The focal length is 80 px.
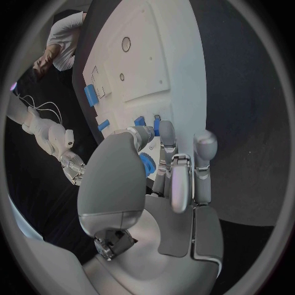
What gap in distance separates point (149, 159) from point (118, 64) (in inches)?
7.34

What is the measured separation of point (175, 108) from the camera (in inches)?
4.56

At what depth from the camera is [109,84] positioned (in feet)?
0.557

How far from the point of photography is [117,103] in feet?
0.622

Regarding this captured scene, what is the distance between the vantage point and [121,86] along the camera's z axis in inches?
5.68

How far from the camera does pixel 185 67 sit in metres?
0.079

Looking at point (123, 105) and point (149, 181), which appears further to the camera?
point (149, 181)

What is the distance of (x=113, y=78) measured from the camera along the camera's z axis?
0.496ft

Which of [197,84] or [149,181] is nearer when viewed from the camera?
[197,84]

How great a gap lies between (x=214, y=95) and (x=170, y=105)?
64mm

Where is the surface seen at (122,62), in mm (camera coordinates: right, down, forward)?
(-47, -123, 115)

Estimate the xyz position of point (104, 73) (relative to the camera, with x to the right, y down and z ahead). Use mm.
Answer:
(-107, -145, 154)

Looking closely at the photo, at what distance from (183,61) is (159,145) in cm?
13.4

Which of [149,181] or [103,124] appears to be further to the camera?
[149,181]

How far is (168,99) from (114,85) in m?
0.133

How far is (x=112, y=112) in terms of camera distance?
0.219m

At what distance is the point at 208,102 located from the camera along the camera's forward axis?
0.087 m
